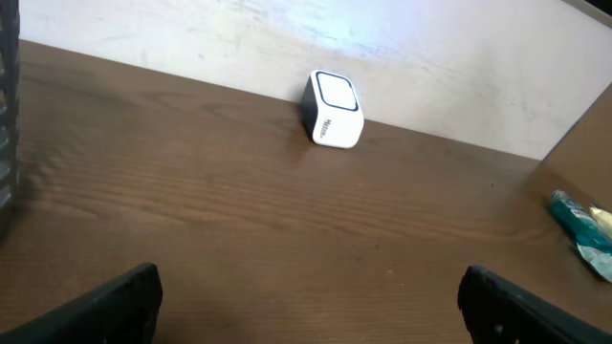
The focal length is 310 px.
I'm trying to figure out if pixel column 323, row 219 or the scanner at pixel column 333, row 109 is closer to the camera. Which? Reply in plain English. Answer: Of the two, pixel column 323, row 219 and the scanner at pixel column 333, row 109, the one nearest the camera is pixel column 323, row 219.
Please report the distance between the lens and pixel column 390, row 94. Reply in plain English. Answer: From where the picture was taken, pixel column 390, row 94 is about 65.3 cm away.
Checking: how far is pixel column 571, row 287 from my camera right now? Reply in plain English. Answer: From the viewpoint of this photo, pixel column 571, row 287 is 44.9 cm away.
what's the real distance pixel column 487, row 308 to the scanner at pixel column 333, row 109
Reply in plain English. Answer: The Euclidean distance from pixel column 487, row 308 to the scanner at pixel column 333, row 109 measures 42.8 cm.
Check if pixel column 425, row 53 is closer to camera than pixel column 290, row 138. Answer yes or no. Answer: No.
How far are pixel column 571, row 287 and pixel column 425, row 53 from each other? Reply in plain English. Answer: Pixel column 425, row 53 lies at a distance from pixel column 571, row 287 of about 46.3 cm.
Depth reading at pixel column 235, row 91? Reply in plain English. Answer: The camera sees pixel column 235, row 91 at a depth of 55.8 cm.
